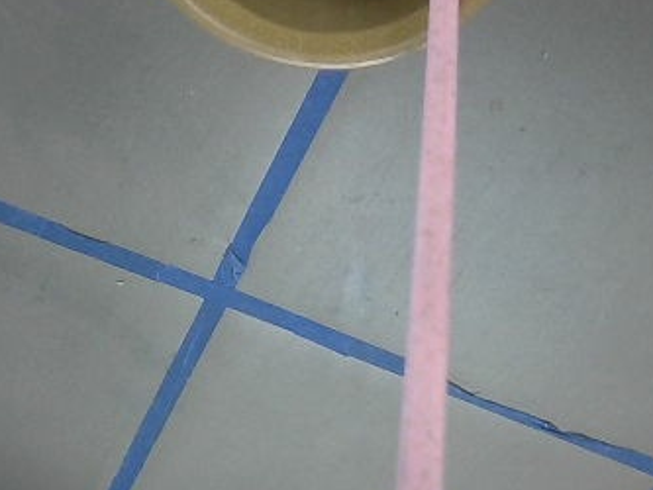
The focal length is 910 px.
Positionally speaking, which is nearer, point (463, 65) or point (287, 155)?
point (463, 65)

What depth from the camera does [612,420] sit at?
422 millimetres

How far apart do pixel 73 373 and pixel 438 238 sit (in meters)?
0.294

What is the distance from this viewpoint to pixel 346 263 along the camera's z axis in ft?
1.236

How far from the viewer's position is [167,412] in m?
0.426

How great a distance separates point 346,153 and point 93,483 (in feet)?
0.730

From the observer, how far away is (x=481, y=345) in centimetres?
39.9

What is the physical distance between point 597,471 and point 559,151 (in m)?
0.178

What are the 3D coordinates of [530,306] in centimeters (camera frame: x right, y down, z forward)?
(8.6, 2.6, 38.6)

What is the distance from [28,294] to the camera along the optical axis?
0.390 metres

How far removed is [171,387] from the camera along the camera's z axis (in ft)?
1.370

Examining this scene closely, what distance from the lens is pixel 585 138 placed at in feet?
1.121

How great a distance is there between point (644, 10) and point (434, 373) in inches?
8.51

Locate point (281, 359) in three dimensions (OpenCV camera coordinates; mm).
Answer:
(-20, 51, 407)

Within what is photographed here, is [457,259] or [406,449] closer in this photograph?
[406,449]

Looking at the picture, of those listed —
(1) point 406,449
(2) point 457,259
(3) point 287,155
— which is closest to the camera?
(1) point 406,449

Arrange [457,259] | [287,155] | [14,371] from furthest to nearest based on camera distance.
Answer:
[14,371]
[457,259]
[287,155]

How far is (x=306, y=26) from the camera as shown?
0.199 meters

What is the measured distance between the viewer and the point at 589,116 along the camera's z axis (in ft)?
1.104

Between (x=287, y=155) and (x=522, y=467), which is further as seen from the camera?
(x=522, y=467)

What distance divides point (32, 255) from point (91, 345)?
0.168 ft

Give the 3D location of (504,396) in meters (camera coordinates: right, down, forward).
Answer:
(0.081, 0.069, 0.415)

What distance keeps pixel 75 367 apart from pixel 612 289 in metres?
0.237
